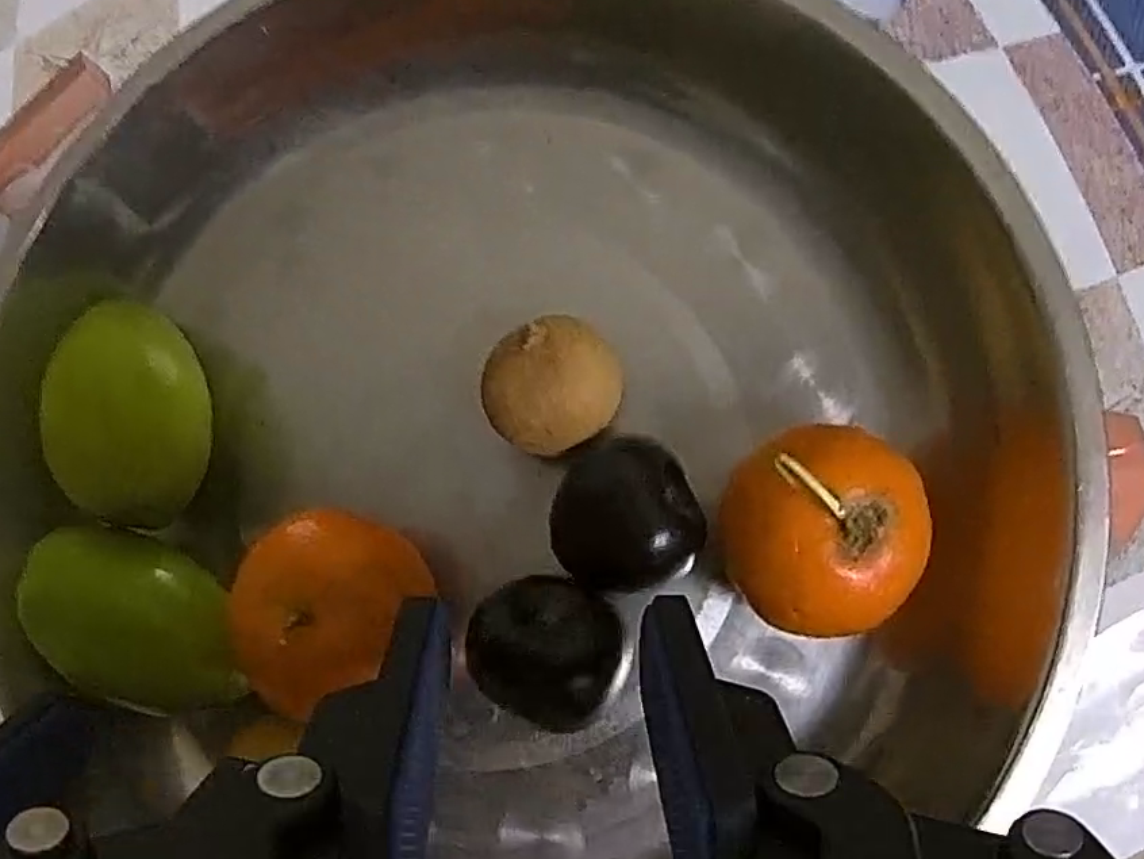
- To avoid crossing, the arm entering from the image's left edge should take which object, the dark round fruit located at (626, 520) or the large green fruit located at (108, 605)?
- The large green fruit.
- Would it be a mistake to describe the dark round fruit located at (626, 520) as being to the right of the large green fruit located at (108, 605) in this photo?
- No.
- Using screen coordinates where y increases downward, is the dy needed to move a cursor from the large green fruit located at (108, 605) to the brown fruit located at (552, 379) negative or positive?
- Negative.
